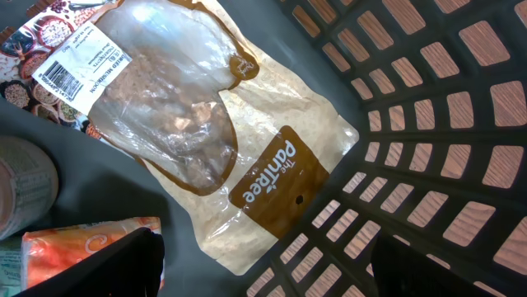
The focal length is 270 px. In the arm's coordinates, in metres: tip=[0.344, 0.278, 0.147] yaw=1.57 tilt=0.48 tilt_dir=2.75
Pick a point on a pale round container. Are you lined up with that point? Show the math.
Pale round container: at (20, 178)
Where the gripper would land: (236, 195)
Error right in the picture: about -0.125 m
Error up in the picture: about 0.015 m
Picture right, in the arm's axes = (cos(yaw), sin(yaw)) = (cos(1.57), sin(1.57)) = (0.001, 1.000)
Picture up, in the arm's axes = (-sin(yaw), cos(yaw)) = (-1.000, 0.001)
Move = error right * picture right + error up * picture up = -0.125 * (0.001, 1.000) + 0.015 * (-1.000, 0.001) = (-0.015, -0.125) m
New position = tip + move = (0.344, 0.278) + (-0.015, -0.125) = (0.329, 0.153) m
Distance to move = sqrt((-0.015)^2 + (-0.125)^2) = 0.126 m
Lined up (within 0.02 m)? 0.126 >= 0.02, so no
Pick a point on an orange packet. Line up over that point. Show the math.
Orange packet: at (74, 239)
Where the gripper would land: (236, 195)
Error right in the picture: about -0.097 m
Error up in the picture: about -0.022 m
Picture right, in the arm's axes = (cos(yaw), sin(yaw)) = (cos(1.57), sin(1.57)) = (0.001, 1.000)
Picture up, in the arm's axes = (-sin(yaw), cos(yaw)) = (-1.000, 0.001)
Move = error right * picture right + error up * picture up = -0.097 * (0.001, 1.000) + (-0.022) * (-1.000, 0.001) = (0.022, -0.097) m
New position = tip + move = (0.344, 0.278) + (0.022, -0.097) = (0.366, 0.181) m
Distance to move = sqrt(0.022^2 + (-0.097)^2) = 0.099 m
Lined up already (within 0.02 m)? 0.099 >= 0.02, so no
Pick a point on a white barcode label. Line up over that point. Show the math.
White barcode label: at (78, 70)
Where the gripper would land: (236, 195)
Error right in the picture: about -0.099 m
Error up in the picture: about 0.080 m
Picture right, in the arm's axes = (cos(yaw), sin(yaw)) = (cos(1.57), sin(1.57)) = (0.001, 1.000)
Picture up, in the arm's axes = (-sin(yaw), cos(yaw)) = (-1.000, 0.001)
Move = error right * picture right + error up * picture up = -0.099 * (0.001, 1.000) + 0.080 * (-1.000, 0.001) = (-0.080, -0.099) m
New position = tip + move = (0.344, 0.278) + (-0.080, -0.099) = (0.264, 0.179) m
Distance to move = sqrt((-0.080)^2 + (-0.099)^2) = 0.127 m
Lined up already (within 0.02 m)? 0.127 >= 0.02, so no
